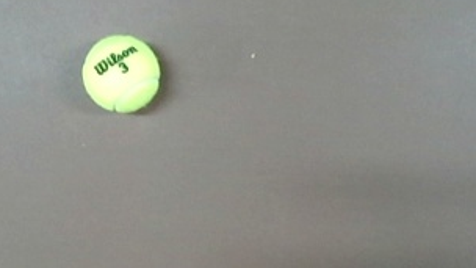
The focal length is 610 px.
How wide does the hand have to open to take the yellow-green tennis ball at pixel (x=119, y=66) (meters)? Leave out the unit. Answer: 0.065
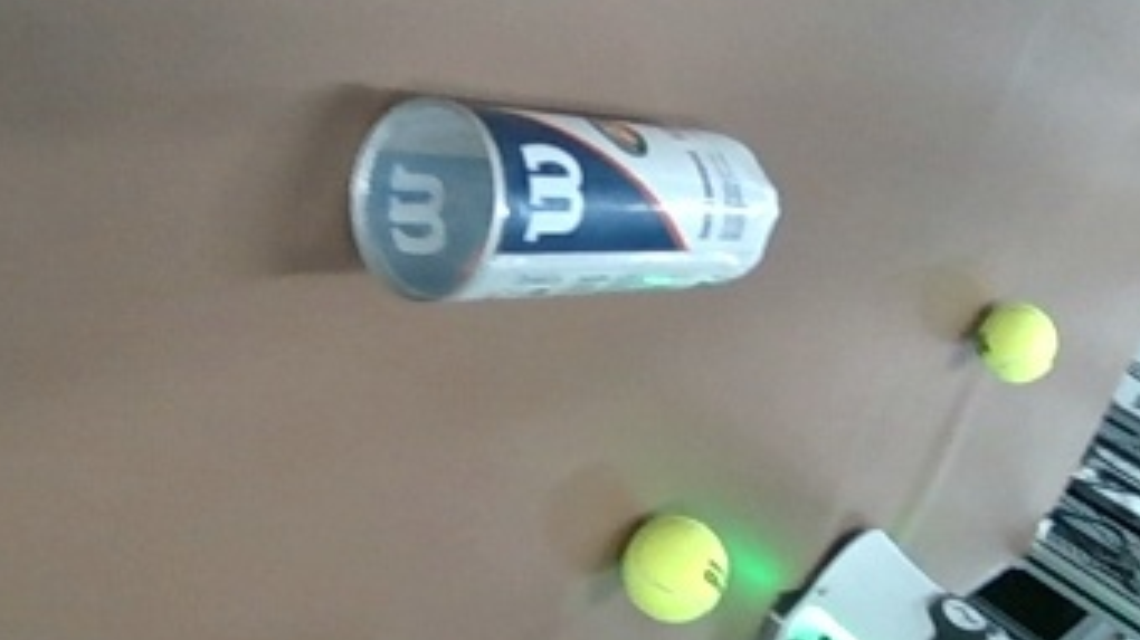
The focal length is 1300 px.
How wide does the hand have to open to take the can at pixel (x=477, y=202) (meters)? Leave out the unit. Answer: 0.072
